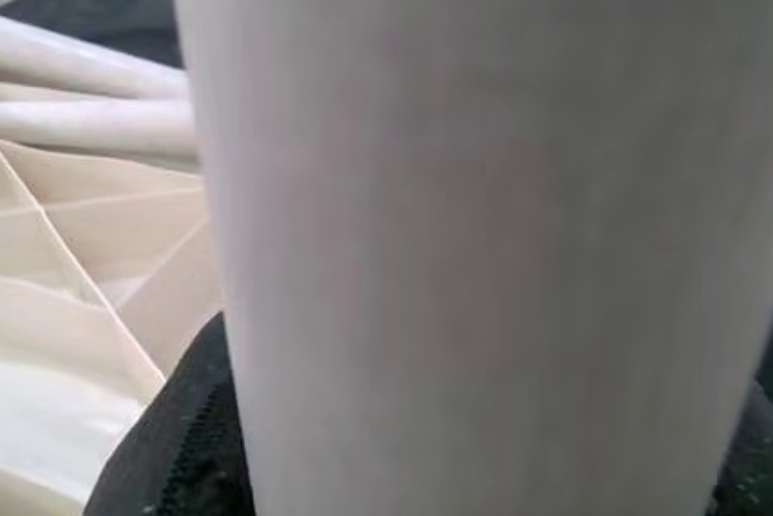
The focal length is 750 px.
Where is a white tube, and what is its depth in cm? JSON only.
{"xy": [105, 75], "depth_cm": 41.0}
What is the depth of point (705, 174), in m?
0.051
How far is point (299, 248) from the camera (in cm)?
5.7
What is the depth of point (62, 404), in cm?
25.4
